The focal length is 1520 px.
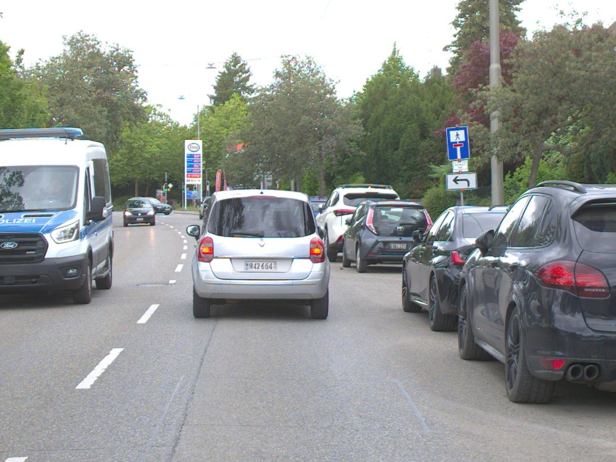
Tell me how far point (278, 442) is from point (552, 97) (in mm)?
22660

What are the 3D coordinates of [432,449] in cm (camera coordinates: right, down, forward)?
(75, 131, 916)

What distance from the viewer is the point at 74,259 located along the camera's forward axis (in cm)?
2121

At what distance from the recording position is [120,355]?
14.4 meters

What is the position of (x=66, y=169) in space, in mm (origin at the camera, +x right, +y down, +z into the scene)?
(-3623, -911, 22702)

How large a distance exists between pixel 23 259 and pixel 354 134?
44.8 metres

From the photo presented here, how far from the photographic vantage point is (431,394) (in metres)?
11.6

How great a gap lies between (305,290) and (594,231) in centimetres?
703

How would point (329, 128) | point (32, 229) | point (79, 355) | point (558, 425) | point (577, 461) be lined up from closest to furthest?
1. point (577, 461)
2. point (558, 425)
3. point (79, 355)
4. point (32, 229)
5. point (329, 128)

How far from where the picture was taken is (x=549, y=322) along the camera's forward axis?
10517mm

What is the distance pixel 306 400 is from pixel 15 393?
235cm

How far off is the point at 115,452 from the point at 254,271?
329 inches

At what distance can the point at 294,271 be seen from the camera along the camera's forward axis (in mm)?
17472

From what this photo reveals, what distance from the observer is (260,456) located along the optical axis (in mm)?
8705

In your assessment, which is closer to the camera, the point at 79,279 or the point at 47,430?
the point at 47,430

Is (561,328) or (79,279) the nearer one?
(561,328)

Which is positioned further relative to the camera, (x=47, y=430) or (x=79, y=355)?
(x=79, y=355)

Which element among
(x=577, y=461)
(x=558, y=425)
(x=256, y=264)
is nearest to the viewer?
(x=577, y=461)

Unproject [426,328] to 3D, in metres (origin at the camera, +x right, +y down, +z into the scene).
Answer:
(1.37, 1.12, 17.55)

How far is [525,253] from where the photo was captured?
12091 millimetres

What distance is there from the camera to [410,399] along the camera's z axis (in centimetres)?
1135

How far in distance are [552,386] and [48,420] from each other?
3567mm

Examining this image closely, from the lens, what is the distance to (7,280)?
21.3 metres
